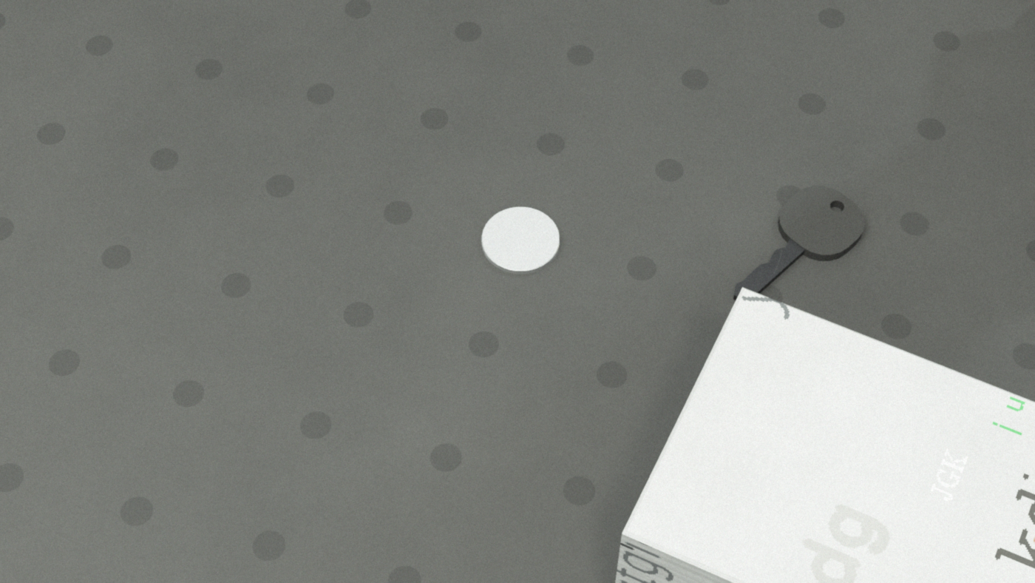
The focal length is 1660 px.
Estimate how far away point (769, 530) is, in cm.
34.1
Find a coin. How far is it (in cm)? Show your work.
Pixel: (520, 240)
Edge pixels: (481, 240), (559, 240)
Span in the image = 559 − 481 = 78 px
True span ≈ 2.2 cm
Distance from the camera = focal length × true span ÷ span in the image = 1660 × 2.2 ÷ 78 = 46.8 cm
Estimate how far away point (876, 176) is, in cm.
47.7
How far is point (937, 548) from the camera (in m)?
0.339
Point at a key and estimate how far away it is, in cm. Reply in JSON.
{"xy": [809, 233], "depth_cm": 46.2}
